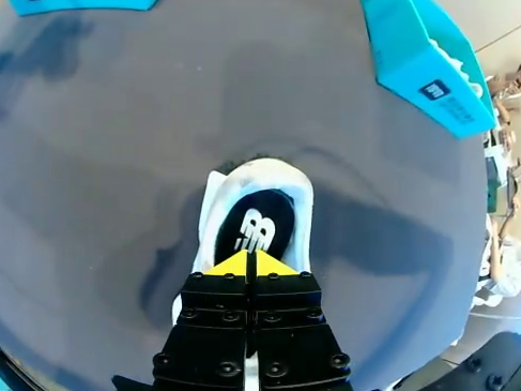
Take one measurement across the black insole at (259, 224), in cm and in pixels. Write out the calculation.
Actual span ≈ 5.4 cm
Endpoints: (221, 228), (293, 222)
Apparent span = √((293 - 221)² + (228 - 222)²) = 72 px
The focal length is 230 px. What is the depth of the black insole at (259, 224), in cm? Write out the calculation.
Depth = focal length × actual span / apparent span = 230 × 5.4 / 72 = 17.2 cm
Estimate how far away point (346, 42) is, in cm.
34.7
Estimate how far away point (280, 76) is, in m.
0.29
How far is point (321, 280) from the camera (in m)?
0.26
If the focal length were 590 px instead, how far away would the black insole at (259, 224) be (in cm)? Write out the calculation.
Depth = focal length × actual span / apparent span = 590 × 5.4 / 72 = 44.2 cm
